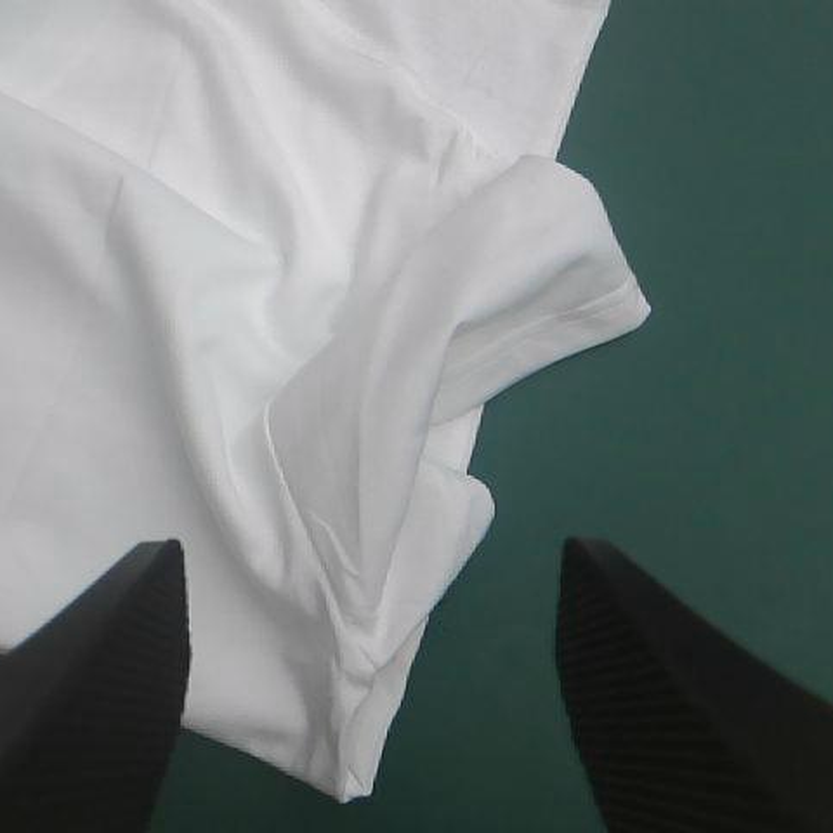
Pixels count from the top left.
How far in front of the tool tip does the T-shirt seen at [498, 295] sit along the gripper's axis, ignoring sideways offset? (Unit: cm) Approximately 18.0 centimetres.
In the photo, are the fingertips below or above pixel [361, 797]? The fingertips appear above pixel [361, 797] in the photo.
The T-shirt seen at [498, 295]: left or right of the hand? Confirmed: right.
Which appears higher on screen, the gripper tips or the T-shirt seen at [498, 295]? The T-shirt seen at [498, 295] is higher in the picture.
